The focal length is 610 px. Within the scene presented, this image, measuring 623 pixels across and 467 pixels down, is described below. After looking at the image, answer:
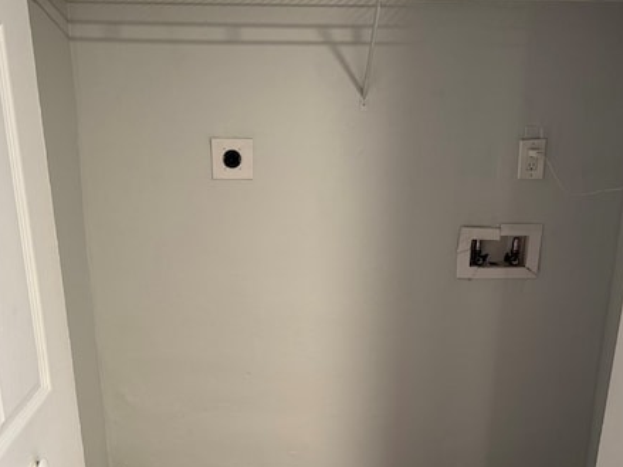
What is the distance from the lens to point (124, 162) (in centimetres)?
187

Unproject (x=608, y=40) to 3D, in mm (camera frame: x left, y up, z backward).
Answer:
(-888, 576, -1866)

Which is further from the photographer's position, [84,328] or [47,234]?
[84,328]

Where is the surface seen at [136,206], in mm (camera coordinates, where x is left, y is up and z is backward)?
(544, 83, -1906)

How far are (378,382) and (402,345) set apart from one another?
161 millimetres

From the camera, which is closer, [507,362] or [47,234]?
[47,234]

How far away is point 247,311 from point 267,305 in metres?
0.07

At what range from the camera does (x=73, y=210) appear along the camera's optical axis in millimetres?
1805

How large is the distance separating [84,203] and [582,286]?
5.40 feet

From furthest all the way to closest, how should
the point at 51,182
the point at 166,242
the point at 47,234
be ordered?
the point at 166,242 → the point at 51,182 → the point at 47,234

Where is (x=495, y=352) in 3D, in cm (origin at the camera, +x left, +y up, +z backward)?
(-64, -41, -210)

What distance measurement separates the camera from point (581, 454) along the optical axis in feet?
7.30

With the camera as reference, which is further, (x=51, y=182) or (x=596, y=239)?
(x=596, y=239)

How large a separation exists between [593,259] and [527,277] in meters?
0.23

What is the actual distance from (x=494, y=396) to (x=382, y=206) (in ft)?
2.69

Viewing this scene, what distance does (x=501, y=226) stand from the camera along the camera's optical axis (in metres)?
1.96

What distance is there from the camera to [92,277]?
6.41 feet

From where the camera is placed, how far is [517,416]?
2176 millimetres

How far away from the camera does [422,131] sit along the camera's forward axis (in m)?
1.89

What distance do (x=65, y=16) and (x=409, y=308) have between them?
1365 millimetres

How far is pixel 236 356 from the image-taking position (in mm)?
2058

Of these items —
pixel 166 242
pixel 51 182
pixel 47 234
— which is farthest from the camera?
pixel 166 242

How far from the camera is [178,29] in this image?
1793 mm
